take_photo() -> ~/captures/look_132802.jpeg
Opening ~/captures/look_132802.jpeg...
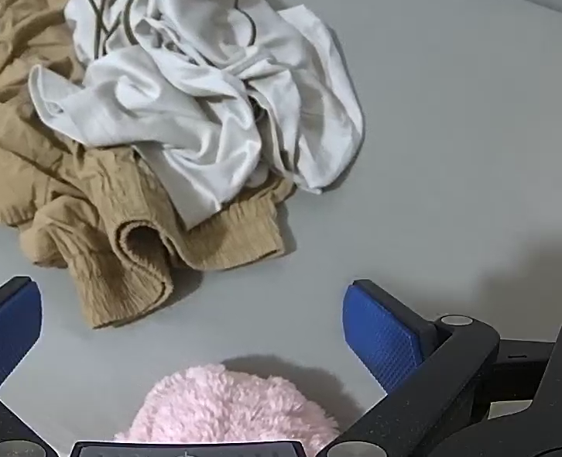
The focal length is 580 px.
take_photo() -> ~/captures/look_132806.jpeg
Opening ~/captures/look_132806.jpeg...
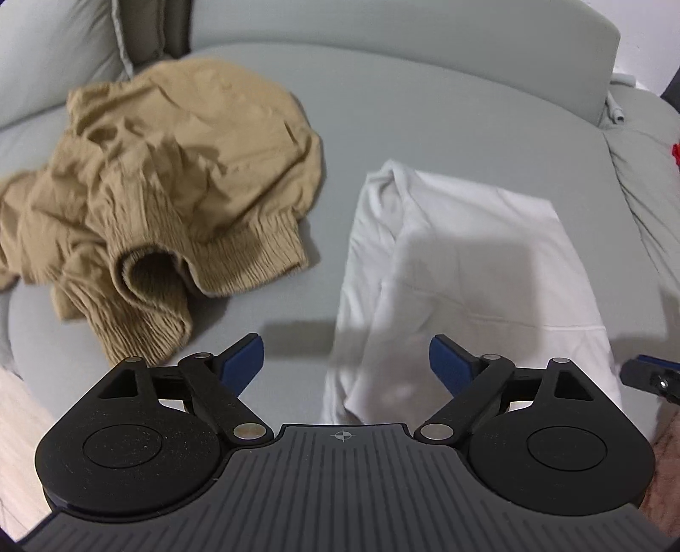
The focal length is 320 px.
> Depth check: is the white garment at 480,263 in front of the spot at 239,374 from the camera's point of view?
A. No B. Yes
A
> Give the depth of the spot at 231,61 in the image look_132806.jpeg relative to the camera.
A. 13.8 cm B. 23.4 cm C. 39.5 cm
C
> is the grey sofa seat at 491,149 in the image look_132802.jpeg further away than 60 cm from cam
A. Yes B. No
B
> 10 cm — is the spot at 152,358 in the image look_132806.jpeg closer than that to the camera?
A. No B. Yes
A
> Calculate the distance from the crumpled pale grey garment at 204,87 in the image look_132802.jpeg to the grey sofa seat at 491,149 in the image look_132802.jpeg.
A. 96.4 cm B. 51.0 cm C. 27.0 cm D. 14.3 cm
C
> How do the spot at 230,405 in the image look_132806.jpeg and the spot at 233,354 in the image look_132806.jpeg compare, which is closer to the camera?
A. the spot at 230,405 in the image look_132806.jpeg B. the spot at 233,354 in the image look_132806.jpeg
A
